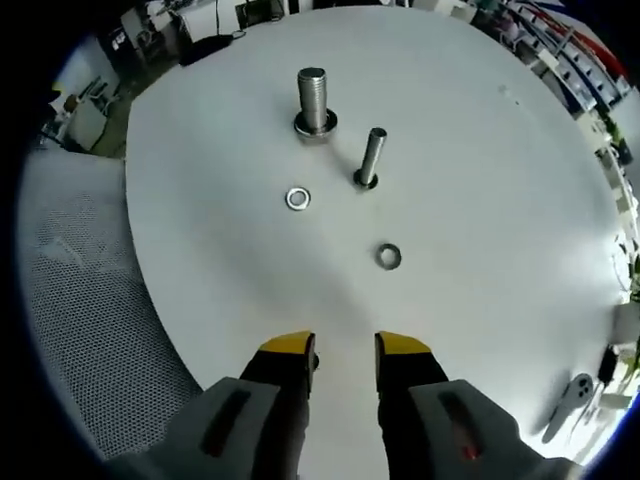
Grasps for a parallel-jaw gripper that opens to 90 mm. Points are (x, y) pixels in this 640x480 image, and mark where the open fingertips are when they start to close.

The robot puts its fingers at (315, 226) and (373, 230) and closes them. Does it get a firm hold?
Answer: No

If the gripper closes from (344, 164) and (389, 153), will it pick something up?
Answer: Yes

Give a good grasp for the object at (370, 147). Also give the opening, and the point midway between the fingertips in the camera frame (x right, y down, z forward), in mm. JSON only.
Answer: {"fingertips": [[345, 157], [394, 162]], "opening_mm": 32, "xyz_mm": [21, -52, 130]}

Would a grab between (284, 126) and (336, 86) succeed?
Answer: Yes

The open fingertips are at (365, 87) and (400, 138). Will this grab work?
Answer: No

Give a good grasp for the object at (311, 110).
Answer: [[287, 110], [337, 98]]

